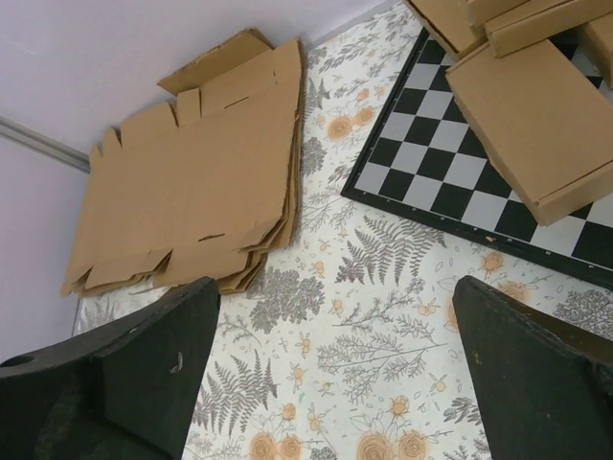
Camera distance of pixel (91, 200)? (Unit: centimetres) 91.3
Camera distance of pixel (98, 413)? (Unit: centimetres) 7.9
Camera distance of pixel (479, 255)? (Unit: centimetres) 41.1
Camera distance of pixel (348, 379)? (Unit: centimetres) 45.1
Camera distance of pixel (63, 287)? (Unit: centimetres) 83.9
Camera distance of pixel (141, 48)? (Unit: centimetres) 72.4
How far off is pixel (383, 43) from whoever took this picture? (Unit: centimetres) 58.9
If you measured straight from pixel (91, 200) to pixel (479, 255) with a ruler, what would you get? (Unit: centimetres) 81.2
